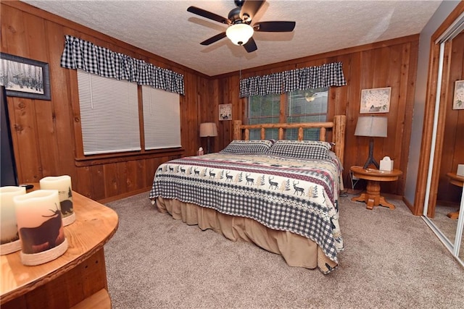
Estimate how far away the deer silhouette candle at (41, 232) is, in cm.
50.3
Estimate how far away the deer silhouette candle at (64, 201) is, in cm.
71.3
